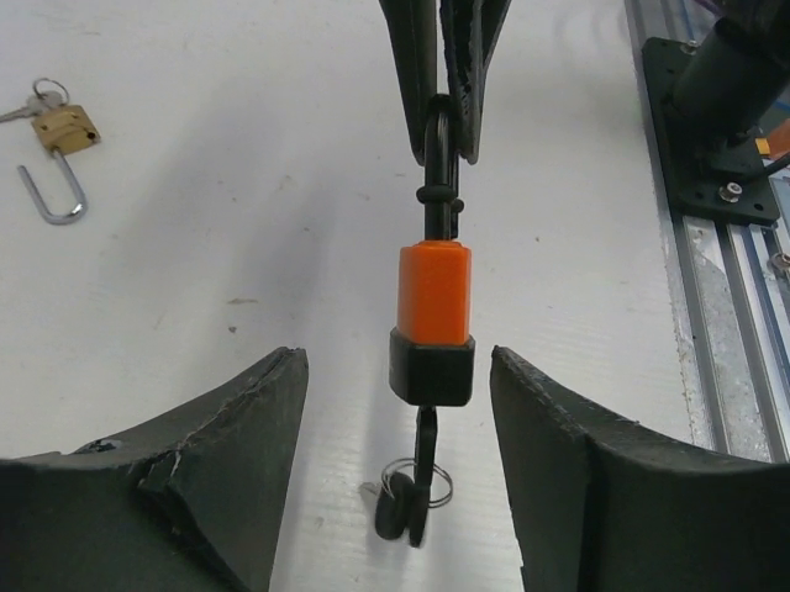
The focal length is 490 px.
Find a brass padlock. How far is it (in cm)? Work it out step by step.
Position in the image: (64, 128)
Endpoints: (40, 142), (89, 118)
Span in the image = √((89 - 40)² + (142 - 118)²) = 55 px
True span ≈ 3.0 cm
Distance = focal length · true span / span in the image = 490 · 3.0 / 55 = 26.7 cm
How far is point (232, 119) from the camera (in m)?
0.318
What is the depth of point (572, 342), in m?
0.255
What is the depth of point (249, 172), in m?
0.295
